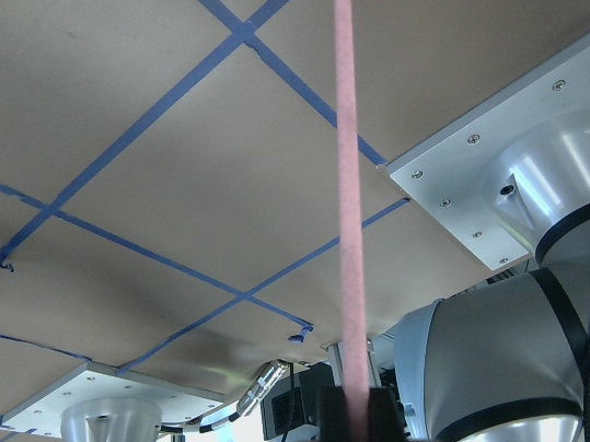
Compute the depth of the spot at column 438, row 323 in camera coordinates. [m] It's roughly 0.427 meters from the lens.
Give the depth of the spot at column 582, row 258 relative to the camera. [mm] It's 401 millimeters away.
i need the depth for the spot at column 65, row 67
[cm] Depth: 36.2 centimeters.
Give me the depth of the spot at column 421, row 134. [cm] 45.8 centimeters.
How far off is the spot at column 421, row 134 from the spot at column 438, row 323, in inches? My estimate is 6.7 inches.
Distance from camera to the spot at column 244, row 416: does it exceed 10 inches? Yes.
